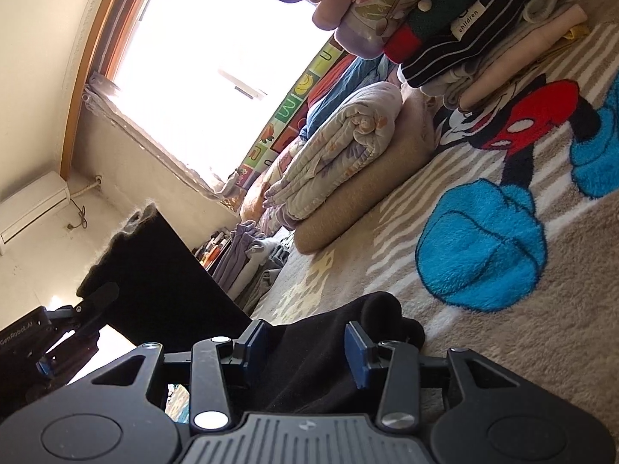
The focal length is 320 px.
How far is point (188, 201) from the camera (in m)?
2.233
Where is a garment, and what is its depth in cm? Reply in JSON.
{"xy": [438, 57], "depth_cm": 23.9}
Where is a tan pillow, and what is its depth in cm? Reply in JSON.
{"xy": [412, 146], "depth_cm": 30.5}
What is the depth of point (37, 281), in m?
1.680
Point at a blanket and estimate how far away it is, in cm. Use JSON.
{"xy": [357, 132], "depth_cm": 32.4}
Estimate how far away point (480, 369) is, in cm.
7.3
